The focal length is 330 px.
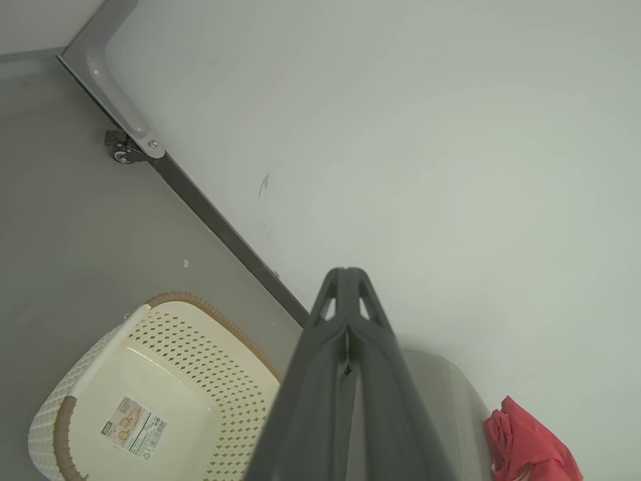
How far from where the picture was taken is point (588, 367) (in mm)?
728

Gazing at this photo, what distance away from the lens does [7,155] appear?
0.46 meters

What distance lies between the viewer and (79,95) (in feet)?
1.89

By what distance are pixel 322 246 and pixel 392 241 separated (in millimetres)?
150

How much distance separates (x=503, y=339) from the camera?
0.73m

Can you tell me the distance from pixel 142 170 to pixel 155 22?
0.26 metres

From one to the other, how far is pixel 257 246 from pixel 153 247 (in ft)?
0.68

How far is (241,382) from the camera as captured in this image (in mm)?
529

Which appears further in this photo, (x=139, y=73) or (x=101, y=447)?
(x=139, y=73)

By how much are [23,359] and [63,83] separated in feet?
1.44

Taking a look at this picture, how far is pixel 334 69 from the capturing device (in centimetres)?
48.5

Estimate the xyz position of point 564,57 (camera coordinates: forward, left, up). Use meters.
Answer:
(0.403, -0.337, 0.253)

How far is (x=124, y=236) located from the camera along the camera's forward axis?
563mm

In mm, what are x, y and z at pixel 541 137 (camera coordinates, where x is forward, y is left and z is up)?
(470, -346, 161)

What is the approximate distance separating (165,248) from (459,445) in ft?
2.09

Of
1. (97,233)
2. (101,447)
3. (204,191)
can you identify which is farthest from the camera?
(204,191)

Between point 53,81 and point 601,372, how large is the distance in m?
1.29

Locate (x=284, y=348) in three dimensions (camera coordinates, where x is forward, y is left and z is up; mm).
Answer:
(766, 78, -247)

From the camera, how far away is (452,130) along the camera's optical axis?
0.50 meters

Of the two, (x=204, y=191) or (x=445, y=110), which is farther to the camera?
(x=204, y=191)

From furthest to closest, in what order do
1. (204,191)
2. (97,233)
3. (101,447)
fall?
(204,191), (97,233), (101,447)

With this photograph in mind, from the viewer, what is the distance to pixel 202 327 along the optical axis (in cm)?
48.3
